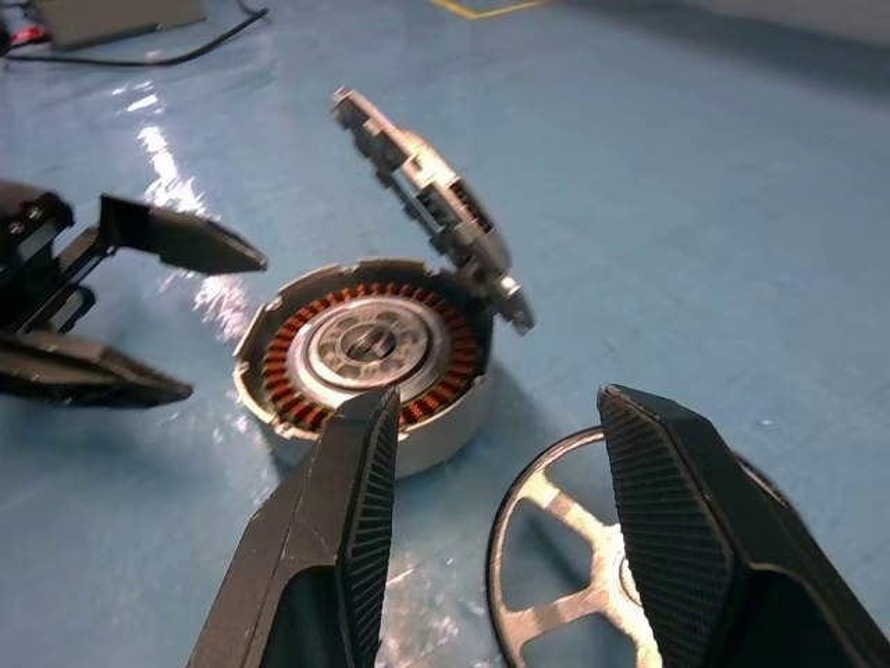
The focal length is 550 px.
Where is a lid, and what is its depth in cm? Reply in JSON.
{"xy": [440, 201], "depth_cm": 16.7}
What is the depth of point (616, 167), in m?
0.35
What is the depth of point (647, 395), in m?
0.10
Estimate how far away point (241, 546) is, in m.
0.07
